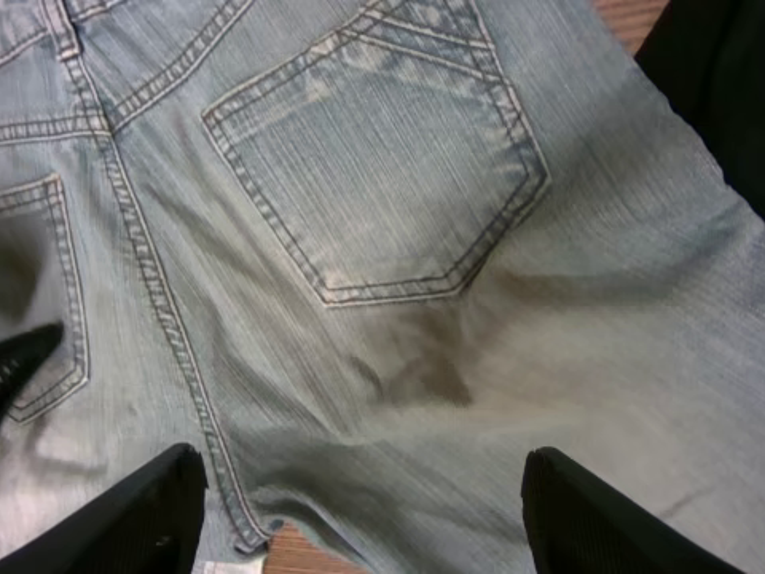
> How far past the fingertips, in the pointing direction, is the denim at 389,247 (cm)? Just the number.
15.7
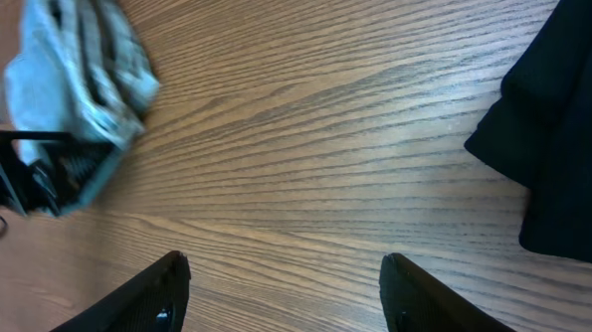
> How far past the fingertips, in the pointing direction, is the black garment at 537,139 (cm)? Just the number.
7.7
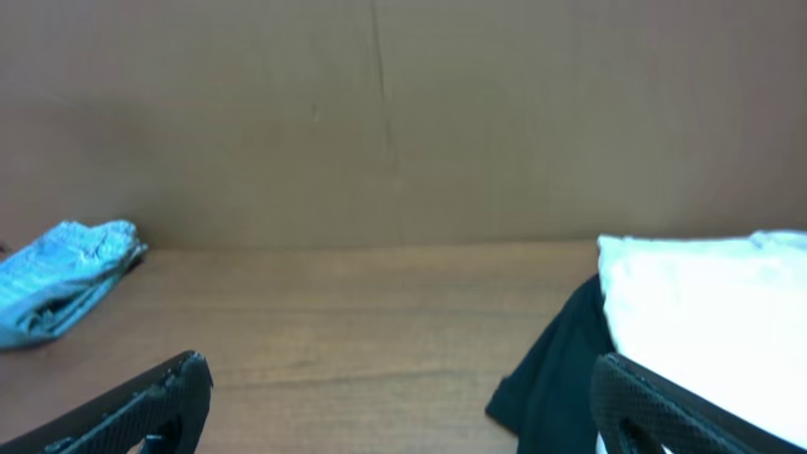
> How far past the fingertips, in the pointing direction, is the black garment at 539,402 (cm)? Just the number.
18.8
